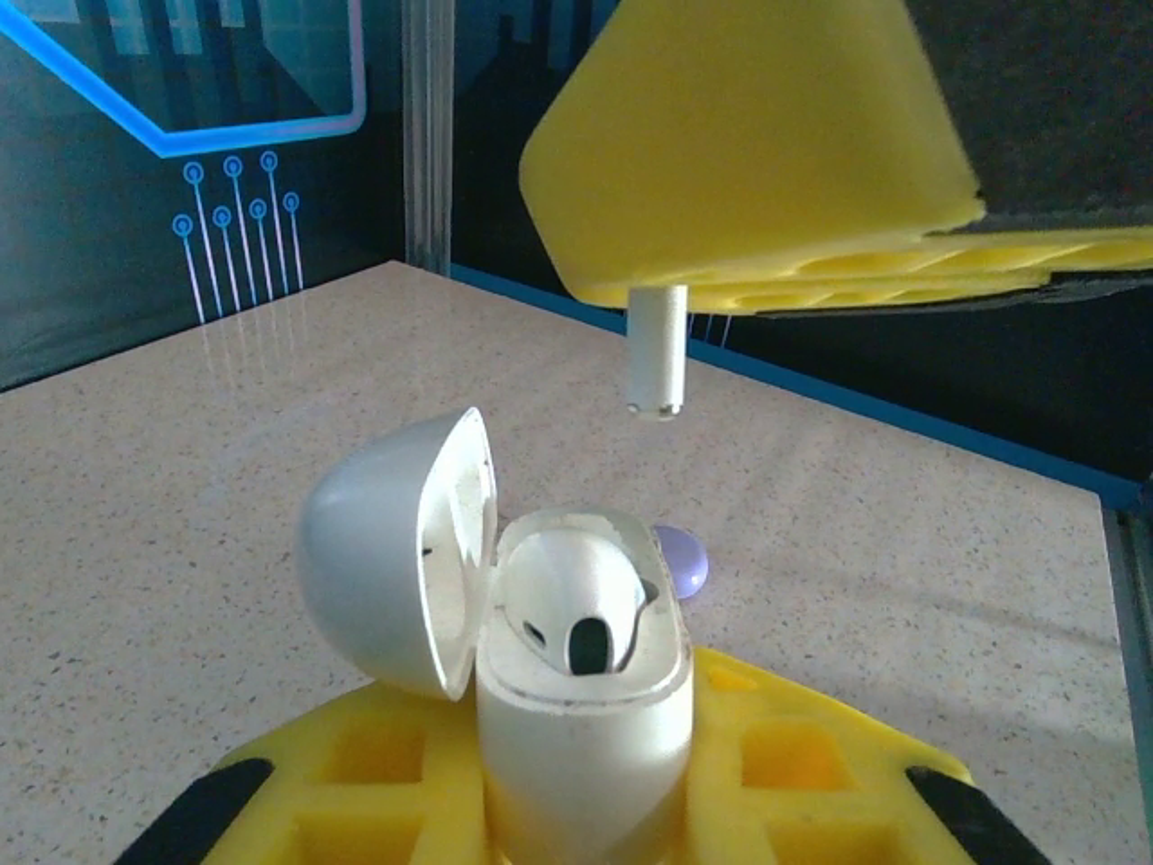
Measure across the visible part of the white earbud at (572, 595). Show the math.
Physical size ≈ 1.3 cm
Endpoints: (572, 528), (572, 673)
Size in pixels = 673 - 528 = 145 px
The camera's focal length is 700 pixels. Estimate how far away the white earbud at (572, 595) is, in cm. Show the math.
Distance = focal length * physical size / size in pixels = 700 * 1.3 / 145 = 6.3 cm
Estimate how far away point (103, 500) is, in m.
0.408
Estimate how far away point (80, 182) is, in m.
0.496
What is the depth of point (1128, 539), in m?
0.508
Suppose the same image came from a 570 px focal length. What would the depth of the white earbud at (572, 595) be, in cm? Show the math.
Distance = focal length * physical size / size in pixels = 570 * 1.3 / 145 = 5.1 cm
